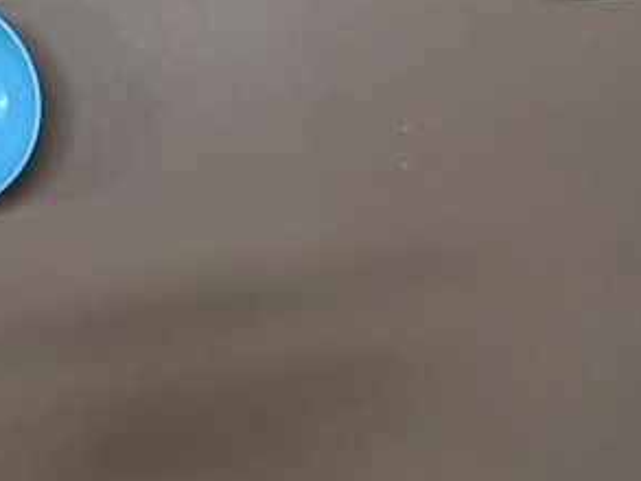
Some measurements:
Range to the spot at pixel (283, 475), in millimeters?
604
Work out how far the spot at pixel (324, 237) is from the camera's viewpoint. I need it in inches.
22.9
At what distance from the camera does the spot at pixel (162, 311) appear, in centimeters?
57.3
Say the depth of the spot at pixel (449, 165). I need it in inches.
23.1
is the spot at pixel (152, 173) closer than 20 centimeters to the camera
No.
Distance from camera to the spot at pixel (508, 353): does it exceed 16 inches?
Yes.
